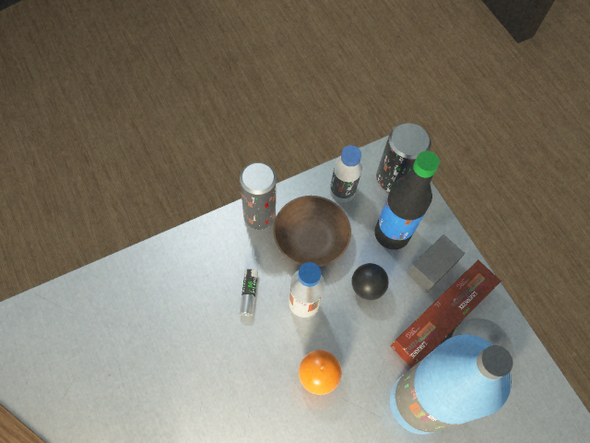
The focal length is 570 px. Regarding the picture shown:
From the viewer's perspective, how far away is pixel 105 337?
849mm

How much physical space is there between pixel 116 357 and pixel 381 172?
0.51 metres

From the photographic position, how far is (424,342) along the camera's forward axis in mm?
825

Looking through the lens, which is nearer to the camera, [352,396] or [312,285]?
[312,285]

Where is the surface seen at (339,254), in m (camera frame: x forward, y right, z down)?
(0.888, 0.070, 0.051)

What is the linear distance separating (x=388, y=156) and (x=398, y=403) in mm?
369

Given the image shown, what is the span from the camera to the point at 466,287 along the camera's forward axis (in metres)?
0.86

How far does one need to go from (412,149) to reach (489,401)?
0.41m

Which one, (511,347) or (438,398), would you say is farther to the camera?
(511,347)

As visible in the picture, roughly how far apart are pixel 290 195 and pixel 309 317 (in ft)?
0.70

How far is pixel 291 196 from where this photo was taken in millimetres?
960

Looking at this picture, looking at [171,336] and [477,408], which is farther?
[171,336]

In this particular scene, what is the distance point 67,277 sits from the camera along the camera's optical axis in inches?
34.84

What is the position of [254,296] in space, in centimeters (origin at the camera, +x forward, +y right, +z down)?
(87.1, -6.1, 11.5)

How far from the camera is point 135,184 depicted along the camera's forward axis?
5.846ft

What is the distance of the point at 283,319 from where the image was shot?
0.87 metres

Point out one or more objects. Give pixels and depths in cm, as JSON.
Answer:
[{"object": "box", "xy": [445, 314], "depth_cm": 84.4}, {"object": "can", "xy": [258, 195], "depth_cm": 81.5}, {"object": "bowl", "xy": [312, 231], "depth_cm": 93.0}, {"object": "battery", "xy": [248, 293], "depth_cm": 86.4}]

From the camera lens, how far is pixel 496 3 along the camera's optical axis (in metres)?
2.10
